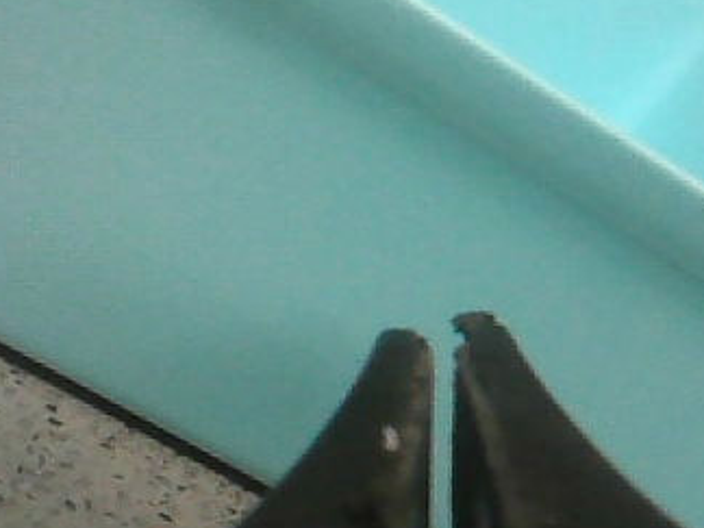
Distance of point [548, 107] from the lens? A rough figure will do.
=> 16 centimetres, roughly.
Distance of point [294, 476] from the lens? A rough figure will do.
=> 8 centimetres, roughly.
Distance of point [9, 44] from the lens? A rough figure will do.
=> 17 centimetres, roughly.
